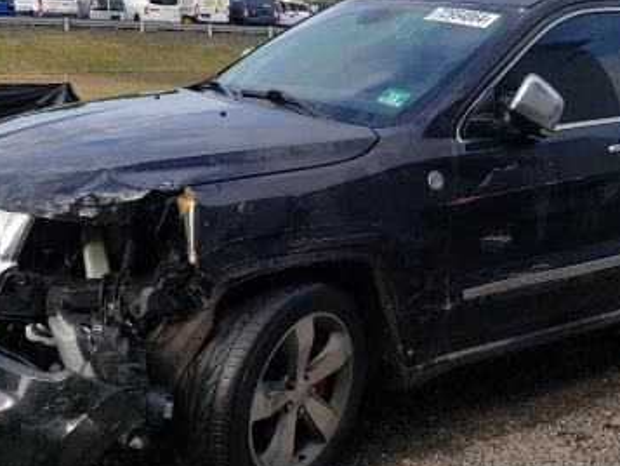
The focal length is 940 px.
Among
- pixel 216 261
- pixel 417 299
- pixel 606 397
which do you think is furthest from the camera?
pixel 606 397

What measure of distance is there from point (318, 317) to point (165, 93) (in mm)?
1609

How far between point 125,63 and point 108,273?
36.8m

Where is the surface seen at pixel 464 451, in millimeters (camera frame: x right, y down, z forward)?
(658, 929, 3927)

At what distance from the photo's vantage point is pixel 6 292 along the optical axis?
300cm

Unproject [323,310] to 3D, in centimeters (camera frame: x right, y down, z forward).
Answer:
(5, 27, 330)

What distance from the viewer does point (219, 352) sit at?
3.07 metres

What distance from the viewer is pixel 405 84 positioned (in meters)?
3.81

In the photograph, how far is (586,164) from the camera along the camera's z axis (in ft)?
13.1

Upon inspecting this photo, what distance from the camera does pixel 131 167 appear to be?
9.91ft

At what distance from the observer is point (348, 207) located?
3291mm

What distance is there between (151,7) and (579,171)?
181ft

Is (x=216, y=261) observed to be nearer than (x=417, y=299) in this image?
Yes

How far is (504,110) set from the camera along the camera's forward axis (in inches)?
145

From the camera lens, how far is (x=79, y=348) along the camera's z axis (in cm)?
295

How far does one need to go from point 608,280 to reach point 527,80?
46.8 inches

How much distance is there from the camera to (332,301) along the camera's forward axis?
10.9 ft

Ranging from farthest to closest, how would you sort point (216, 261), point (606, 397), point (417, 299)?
point (606, 397), point (417, 299), point (216, 261)

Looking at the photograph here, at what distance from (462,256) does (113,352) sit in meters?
1.42

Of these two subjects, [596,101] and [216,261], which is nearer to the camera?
[216,261]

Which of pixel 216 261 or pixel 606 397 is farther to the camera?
pixel 606 397

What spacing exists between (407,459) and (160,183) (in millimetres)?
1645

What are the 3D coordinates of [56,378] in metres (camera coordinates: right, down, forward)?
(-0.76, 0.44, 2.85)
